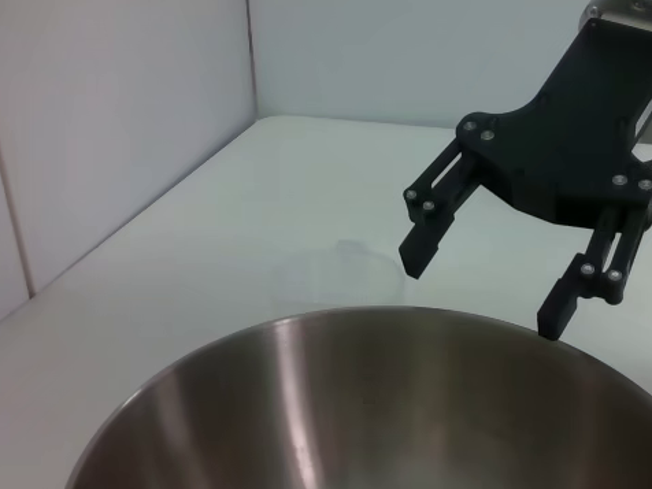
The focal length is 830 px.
sensor-to-bowl at (322, 439) distance: 39.7 centimetres
deeper object, point (215, 155) vs point (89, 208): point (215, 155)
the bowl at (322, 439) → point (89, 208) length: 32.2 centimetres
camera-to-point (113, 373) distance: 50.2 centimetres
point (103, 469) camera depth: 31.0 centimetres
distance from camera to point (610, 403): 35.0 centimetres
point (126, 459) camera distance: 32.4 centimetres
